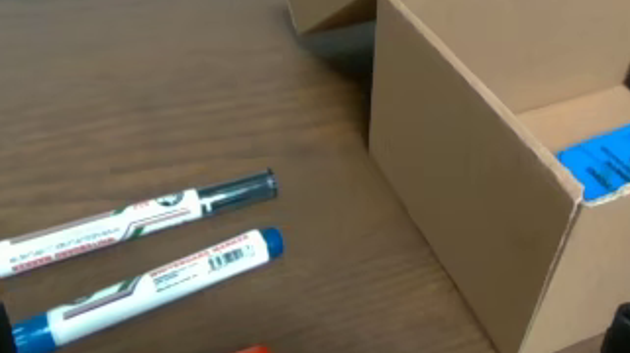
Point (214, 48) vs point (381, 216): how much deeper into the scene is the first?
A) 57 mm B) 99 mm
B)

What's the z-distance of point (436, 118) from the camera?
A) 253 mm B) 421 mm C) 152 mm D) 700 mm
A)

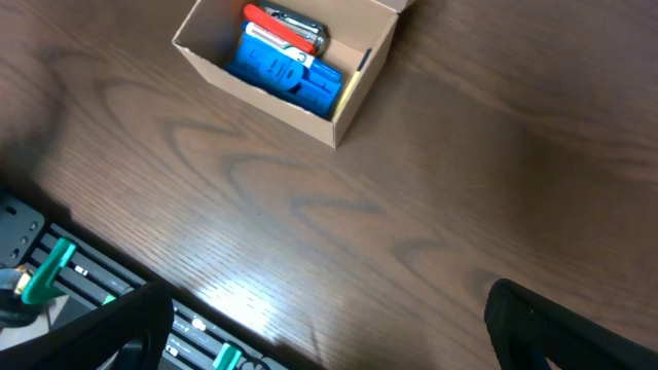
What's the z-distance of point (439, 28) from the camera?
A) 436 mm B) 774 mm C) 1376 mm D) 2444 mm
A)

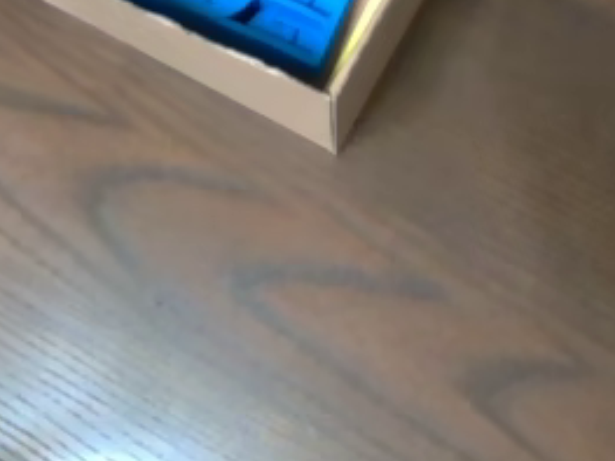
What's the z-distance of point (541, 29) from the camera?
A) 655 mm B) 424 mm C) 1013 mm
B)

